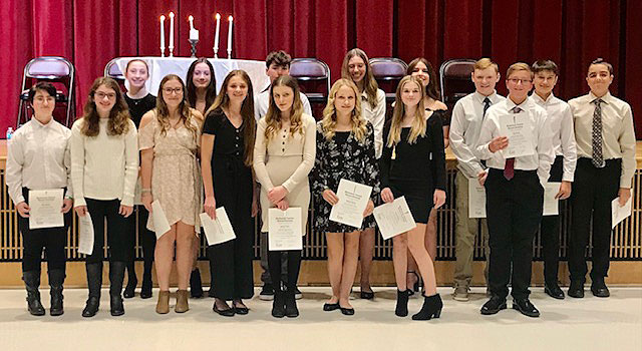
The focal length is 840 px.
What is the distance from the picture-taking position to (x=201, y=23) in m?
9.04

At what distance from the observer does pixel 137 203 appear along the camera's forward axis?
215 inches

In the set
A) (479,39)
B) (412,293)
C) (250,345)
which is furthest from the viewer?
(479,39)

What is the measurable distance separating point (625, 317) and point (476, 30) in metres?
4.70

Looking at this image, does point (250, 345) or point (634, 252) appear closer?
point (250, 345)

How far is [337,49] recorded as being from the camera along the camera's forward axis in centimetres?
905

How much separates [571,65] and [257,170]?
5.54m

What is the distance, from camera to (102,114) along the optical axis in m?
5.02

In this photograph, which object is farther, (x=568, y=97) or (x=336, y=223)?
(x=568, y=97)

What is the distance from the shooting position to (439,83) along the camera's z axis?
28.2 feet

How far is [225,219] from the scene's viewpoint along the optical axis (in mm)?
4973

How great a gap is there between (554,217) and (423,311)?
1.28m

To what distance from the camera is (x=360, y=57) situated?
17.9 feet

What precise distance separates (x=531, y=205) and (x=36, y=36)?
232 inches

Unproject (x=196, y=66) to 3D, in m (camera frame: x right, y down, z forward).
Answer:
(-0.80, -0.70, 5.38)

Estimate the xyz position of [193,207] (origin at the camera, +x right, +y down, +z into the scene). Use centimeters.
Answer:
(-78, 19, 512)

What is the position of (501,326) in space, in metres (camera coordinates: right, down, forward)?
(1.04, 0.87, 4.86)

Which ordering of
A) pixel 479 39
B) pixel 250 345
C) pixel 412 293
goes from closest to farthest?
pixel 250 345 → pixel 412 293 → pixel 479 39

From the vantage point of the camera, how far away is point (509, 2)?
9.16 metres

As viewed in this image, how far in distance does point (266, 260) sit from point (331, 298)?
24.0 inches

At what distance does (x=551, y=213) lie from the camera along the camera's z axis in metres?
5.54

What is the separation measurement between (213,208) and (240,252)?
33cm

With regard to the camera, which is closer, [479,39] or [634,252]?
[634,252]
